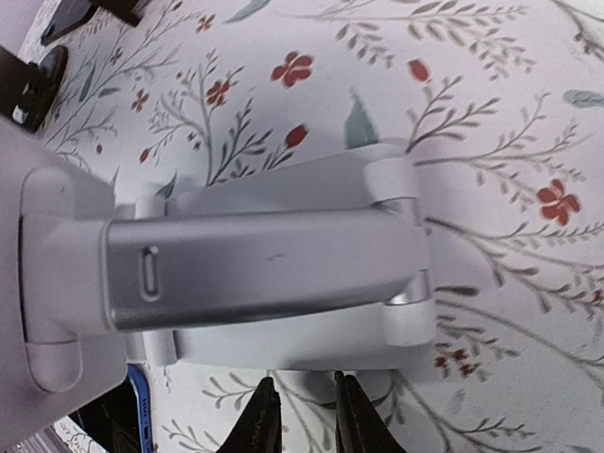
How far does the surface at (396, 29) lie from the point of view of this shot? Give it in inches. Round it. Close to 4 in.
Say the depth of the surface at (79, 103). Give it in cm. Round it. Maybe 19 cm.
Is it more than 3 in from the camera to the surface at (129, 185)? Yes.
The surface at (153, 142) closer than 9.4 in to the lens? Yes.
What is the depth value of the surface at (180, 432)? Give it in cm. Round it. I'd estimate 12 cm.
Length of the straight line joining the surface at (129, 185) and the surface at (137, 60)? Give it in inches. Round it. Looks like 3 in.
